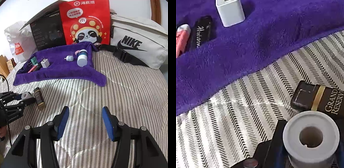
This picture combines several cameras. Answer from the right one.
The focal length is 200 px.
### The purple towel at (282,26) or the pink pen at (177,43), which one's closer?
purple towel

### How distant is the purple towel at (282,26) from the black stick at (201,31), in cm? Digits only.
9.3

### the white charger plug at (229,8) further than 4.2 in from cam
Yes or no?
Yes

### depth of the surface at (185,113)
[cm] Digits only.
15.9

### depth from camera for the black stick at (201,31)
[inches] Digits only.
7.8

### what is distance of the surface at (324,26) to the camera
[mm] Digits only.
161

